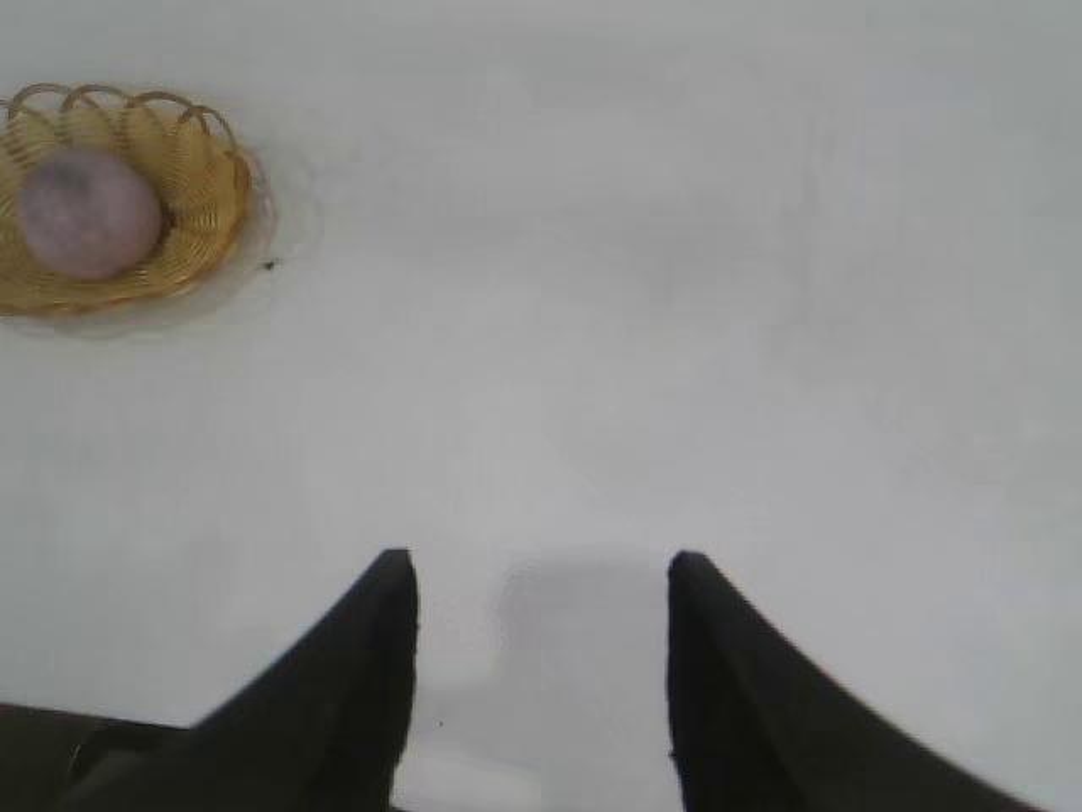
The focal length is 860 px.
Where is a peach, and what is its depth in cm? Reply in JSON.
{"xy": [88, 210], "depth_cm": 41.4}
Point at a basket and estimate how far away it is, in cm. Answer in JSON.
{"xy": [203, 188], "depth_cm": 45.6}
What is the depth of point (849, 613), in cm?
40.7
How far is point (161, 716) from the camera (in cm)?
40.8
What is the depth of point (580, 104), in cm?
47.4
